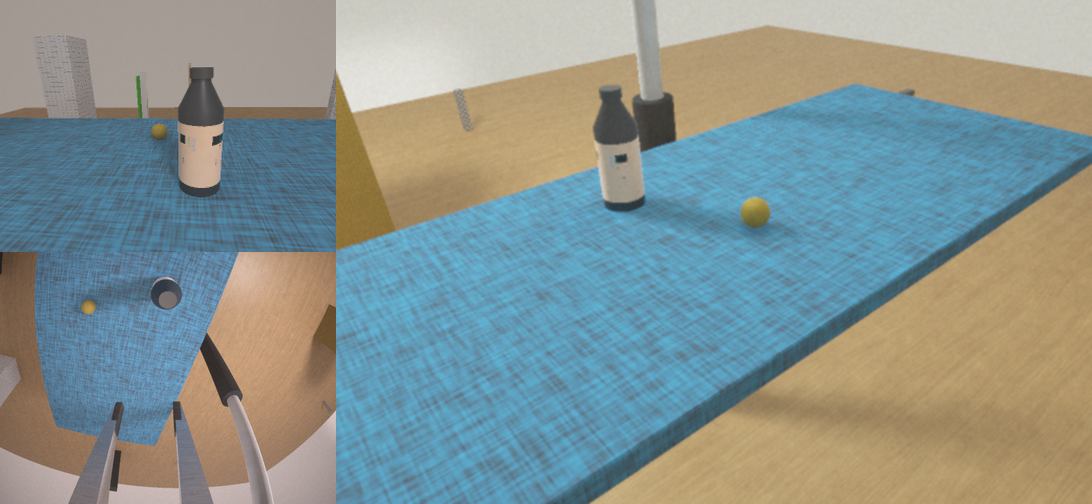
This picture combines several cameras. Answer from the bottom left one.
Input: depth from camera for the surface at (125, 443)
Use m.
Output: Close to 2.386 metres.
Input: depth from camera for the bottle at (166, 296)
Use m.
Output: Close to 0.255 metres.
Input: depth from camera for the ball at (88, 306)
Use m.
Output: Close to 0.372 metres.
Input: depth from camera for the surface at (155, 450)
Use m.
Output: Close to 2.551 metres.
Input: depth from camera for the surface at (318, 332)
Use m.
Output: Close to 1.317 metres.
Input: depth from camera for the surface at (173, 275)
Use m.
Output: Close to 0.373 metres.
